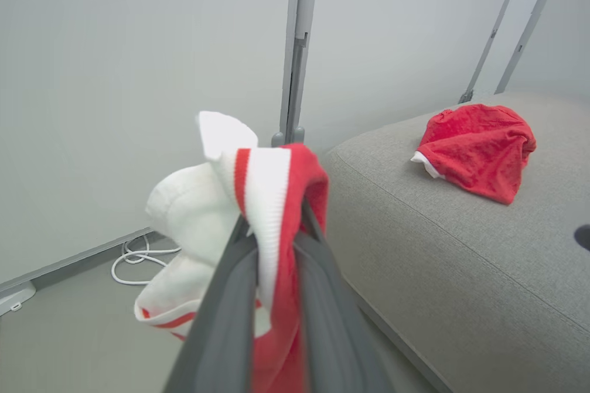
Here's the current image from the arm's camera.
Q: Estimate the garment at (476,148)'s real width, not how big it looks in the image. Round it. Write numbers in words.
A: sixteen centimetres
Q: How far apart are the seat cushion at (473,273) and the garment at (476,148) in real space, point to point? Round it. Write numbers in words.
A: eighteen centimetres
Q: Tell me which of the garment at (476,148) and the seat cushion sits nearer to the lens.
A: the seat cushion
